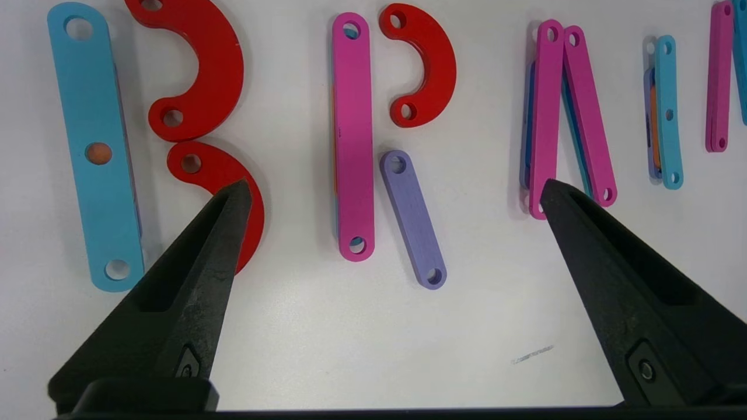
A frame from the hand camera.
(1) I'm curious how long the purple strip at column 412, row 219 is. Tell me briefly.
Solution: 8.8 cm, roughly.
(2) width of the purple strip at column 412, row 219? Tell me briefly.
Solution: My estimate is 2.0 cm.
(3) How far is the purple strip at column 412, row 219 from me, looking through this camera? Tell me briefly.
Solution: Its depth is about 22.0 cm.
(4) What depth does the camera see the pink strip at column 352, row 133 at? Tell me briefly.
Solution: Its depth is about 19.9 cm.
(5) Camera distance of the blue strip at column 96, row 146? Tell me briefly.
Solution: About 15.9 cm.
